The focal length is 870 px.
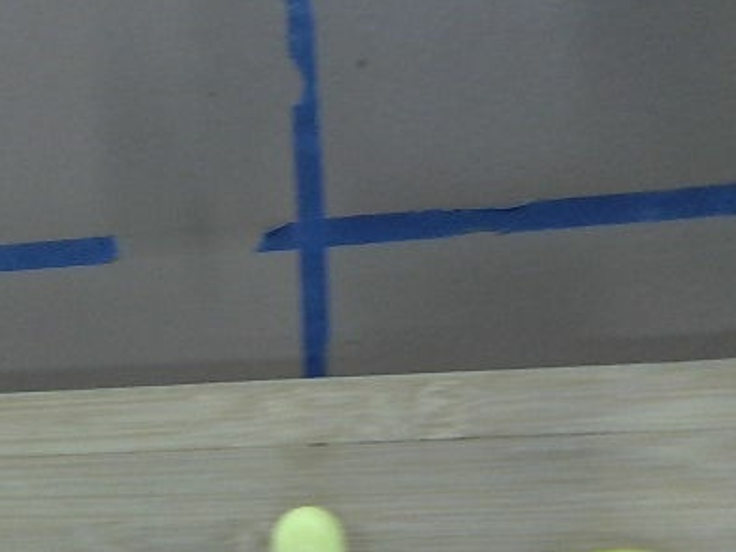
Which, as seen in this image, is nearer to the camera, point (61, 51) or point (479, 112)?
point (479, 112)

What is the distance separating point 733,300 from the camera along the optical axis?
284 mm

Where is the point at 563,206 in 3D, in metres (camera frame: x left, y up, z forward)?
(-0.065, 0.023, 0.290)

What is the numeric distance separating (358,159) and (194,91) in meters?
0.065

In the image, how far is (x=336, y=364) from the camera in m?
0.302

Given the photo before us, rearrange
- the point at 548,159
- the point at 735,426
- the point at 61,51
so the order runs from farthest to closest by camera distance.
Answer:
the point at 61,51 > the point at 548,159 > the point at 735,426

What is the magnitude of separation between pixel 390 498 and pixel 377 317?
2.30 inches

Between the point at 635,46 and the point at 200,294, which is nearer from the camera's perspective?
the point at 635,46

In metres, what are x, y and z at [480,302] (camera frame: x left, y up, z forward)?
(-0.038, -0.009, 0.294)

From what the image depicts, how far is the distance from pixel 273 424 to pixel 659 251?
137mm

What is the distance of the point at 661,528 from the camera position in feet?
0.893

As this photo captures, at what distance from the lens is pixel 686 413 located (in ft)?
0.890

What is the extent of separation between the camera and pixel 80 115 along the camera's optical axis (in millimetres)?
313

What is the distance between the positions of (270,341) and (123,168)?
0.083 m

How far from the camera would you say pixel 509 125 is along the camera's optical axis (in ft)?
0.956

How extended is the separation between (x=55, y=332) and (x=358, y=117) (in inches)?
5.32

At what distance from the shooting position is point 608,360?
0.948ft

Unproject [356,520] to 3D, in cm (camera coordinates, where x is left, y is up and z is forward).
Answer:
(0.4, -7.8, 28.5)

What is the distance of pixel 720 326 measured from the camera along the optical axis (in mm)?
284

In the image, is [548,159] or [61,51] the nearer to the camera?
[548,159]

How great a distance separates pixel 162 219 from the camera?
0.310 m

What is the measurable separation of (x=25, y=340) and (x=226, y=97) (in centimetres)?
11.6

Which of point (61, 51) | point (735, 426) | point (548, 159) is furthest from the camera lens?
point (61, 51)
